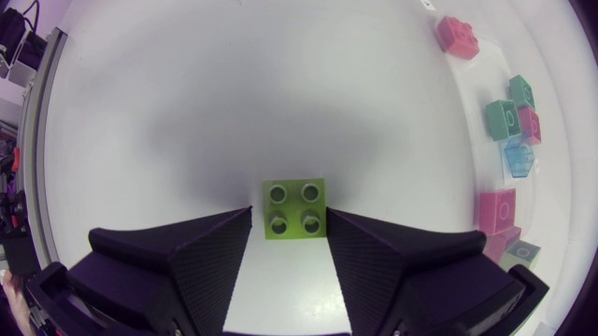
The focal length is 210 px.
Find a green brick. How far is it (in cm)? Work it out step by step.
Position in the image: (293, 196)
Edge pixels: (263, 210), (324, 207)
Size in the image = √((324 − 263)² + (210 − 207)²) = 61 px
Actual size ≈ 3.0 cm
Distance from the camera = focal length × actual size ÷ size in the image = 210 × 3.0 ÷ 61 = 10.3 cm
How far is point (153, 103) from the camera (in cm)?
13.2
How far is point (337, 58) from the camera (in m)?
0.133
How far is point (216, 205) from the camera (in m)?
0.123
